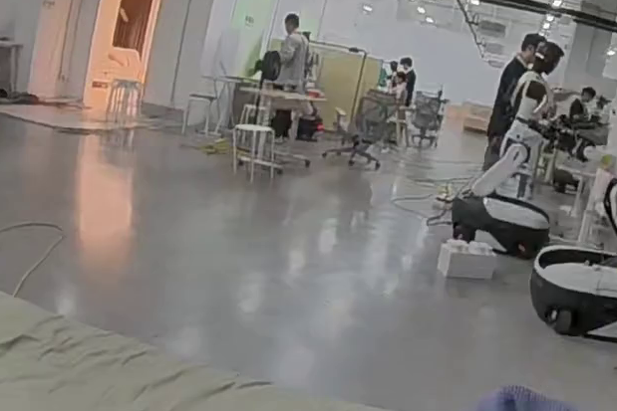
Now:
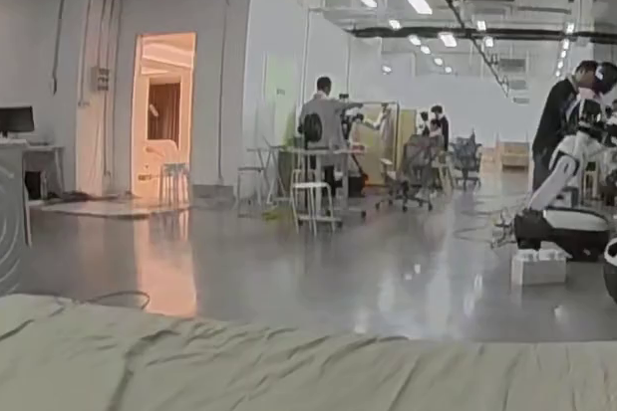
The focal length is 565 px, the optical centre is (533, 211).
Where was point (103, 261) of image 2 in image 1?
[41, 174]
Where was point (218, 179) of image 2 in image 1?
[170, 101]
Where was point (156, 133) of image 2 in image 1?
[122, 40]
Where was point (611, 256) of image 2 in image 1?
[541, 266]
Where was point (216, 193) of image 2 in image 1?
[166, 116]
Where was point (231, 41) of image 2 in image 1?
out of view
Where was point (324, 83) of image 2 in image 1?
[292, 20]
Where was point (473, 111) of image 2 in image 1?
[447, 66]
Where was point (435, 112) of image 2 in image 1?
[403, 65]
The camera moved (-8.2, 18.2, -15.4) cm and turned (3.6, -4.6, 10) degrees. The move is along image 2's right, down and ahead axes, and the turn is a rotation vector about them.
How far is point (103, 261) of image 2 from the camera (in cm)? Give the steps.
Same point in image 1: (41, 174)
Lens distortion: too large to triangulate
Depth ≈ 351.8 cm
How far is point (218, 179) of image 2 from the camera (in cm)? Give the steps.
Same point in image 1: (170, 101)
Lens distortion: too large to triangulate
Depth ≈ 658.3 cm
